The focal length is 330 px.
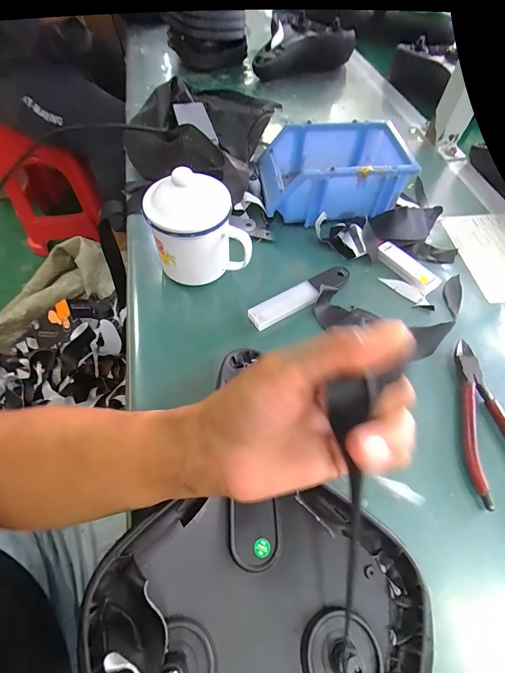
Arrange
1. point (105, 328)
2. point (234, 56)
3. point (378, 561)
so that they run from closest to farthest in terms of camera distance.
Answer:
point (378, 561), point (105, 328), point (234, 56)

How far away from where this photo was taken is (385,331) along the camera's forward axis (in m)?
0.133

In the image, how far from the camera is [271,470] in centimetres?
16.3

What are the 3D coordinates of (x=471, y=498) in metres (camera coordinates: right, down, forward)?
(0.178, 0.131, 0.271)

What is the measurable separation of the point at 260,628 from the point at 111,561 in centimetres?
9.4

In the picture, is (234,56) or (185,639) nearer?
(185,639)

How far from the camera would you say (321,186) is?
1.300 ft

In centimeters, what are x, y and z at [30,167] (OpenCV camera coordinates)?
(-86.2, -65.9, 130.4)

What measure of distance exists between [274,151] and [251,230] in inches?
5.17

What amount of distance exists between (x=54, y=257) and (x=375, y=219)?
0.758 m

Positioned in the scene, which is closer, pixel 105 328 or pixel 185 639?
pixel 185 639

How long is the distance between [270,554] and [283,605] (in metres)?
0.027

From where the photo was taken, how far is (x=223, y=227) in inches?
13.11

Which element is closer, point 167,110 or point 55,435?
point 55,435

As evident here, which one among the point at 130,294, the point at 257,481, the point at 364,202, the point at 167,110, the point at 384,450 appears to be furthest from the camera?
the point at 167,110

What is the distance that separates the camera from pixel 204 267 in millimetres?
367

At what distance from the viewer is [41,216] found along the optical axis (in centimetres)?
134.7

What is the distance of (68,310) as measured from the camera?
2.260 feet

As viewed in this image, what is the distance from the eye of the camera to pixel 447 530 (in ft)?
0.854

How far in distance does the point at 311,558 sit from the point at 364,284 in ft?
0.947

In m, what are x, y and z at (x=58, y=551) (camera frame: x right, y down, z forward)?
(-0.209, 0.231, 0.360)

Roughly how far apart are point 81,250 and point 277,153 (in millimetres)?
546

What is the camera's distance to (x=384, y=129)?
466 millimetres
